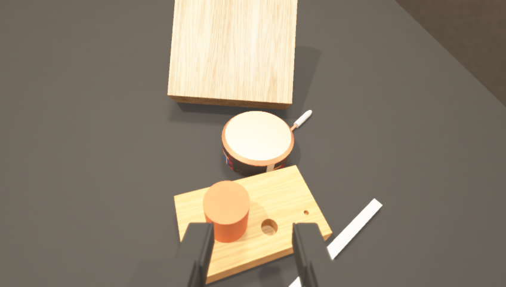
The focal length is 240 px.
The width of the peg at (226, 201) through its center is 3.7cm.
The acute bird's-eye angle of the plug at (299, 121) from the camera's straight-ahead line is 35 deg.
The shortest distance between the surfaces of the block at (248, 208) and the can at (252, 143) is 0.4cm.
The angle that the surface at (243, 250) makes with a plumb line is 90 deg.
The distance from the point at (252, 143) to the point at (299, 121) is 9.9cm.
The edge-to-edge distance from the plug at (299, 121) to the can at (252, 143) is 1.3cm.
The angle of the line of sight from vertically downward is 41 deg.
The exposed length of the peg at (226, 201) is 4.1cm.
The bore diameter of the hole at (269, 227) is 1.6cm.
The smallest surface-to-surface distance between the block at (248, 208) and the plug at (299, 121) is 6.8cm.
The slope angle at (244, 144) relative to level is 0 deg.
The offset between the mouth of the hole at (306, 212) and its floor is 0.6cm.
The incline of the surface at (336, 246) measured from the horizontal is 0 deg.
